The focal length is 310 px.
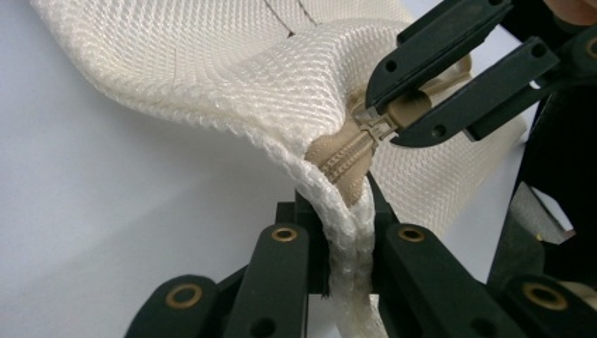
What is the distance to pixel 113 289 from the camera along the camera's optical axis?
0.364 ft

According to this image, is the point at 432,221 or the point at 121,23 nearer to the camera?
the point at 121,23

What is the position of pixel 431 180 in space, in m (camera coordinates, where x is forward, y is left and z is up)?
(0.196, -0.085, -0.008)

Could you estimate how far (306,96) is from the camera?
3.65 inches

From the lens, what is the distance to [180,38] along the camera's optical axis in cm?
15.8

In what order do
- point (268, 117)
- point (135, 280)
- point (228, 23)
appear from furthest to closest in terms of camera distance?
point (228, 23), point (135, 280), point (268, 117)

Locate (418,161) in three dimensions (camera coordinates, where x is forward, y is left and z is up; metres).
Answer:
(0.193, -0.076, 0.005)

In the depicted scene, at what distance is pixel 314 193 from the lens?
3.03 inches

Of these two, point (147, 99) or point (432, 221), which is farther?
point (432, 221)

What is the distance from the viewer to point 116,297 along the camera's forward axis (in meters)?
0.110

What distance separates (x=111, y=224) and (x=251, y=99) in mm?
80

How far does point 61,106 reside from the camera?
13.7 cm

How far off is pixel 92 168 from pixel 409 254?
0.426ft

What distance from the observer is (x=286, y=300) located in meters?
0.052

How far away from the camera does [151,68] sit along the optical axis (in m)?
0.131

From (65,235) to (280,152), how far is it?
94 millimetres

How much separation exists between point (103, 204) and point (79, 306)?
3.8 cm

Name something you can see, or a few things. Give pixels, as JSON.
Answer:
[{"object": "slider", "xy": [397, 120]}]
